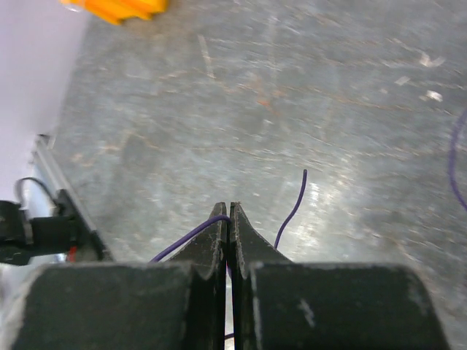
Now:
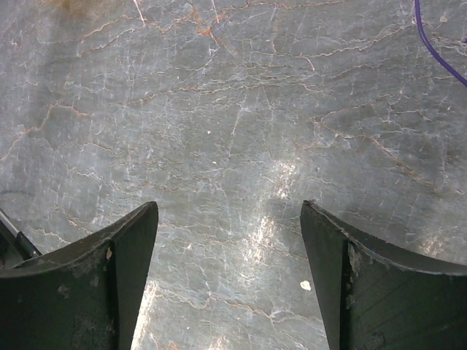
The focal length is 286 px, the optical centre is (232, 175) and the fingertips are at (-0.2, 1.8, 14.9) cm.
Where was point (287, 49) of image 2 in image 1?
[334, 139]
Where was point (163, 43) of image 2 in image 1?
[226, 103]
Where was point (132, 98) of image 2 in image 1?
[196, 145]
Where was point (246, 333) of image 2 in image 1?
out of view
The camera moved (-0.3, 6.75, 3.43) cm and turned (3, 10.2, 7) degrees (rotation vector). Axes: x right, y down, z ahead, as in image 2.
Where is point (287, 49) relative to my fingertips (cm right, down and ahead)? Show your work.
Same point in image 1: (334, 139)
Lens distortion: small
Without the rotation = (334, 139) rotated by (-3, -10.2, -7) degrees = (275, 147)
Shift in y = 147 − 49 = 98 px
Pixels from centre = 147 − 175 = -28 px
Depth = (focal length × move down − pixels from centre × move ahead) ÷ shift = (286 × 6.75 − (-28) × 3.43) ÷ 98 = (1930.5 − (-96.04)) ÷ 98 = 2026.54 ÷ 98 = 20.7 cm
Right of the camera = (x − centre x) × depth ÷ focal length = (287 − 232) × 20.7 ÷ 286 = 4.0 cm
Down from the camera = (y − centre y) × depth ÷ focal length = (49 − 175) × 20.7 ÷ 286 = -9.1 cm
Offset = (right, down, depth) − fingertips = (4.0, -9.1, 20.7) − (-0.2, 1.8, 14.9) = (4.2, -10.9, 5.8) cm
Between the fingers? no
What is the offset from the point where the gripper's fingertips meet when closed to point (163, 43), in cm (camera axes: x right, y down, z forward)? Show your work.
Same point in image 1: (226, 103)
Lens distortion: small
Without the rotation = (226, 103) rotated by (-3, -10.2, -7) degrees = (167, 122)
Shift in y = 122 − 43 = 79 px
Pixels from centre = 122 − 175 = -53 px
Depth = (focal length × move down − pixels from centre × move ahead) ÷ shift = (286 × 6.75 − (-53) × 3.43) ÷ 79 = (1930.5 − (-181.79)) ÷ 79 = 2112.29 ÷ 79 = 26.7 cm
Right of the camera = (x − centre x) × depth ÷ focal length = (163 − 232) × 26.7 ÷ 286 = -6.4 cm
Down from the camera = (y − centre y) × depth ÷ focal length = (43 − 175) × 26.7 ÷ 286 = -12.3 cm
Offset = (right, down, depth) − fingertips = (-6.4, -12.3, 26.7) − (-0.2, 1.8, 14.9) = (-6.2, -14.1, 11.8) cm
Between the fingers? no
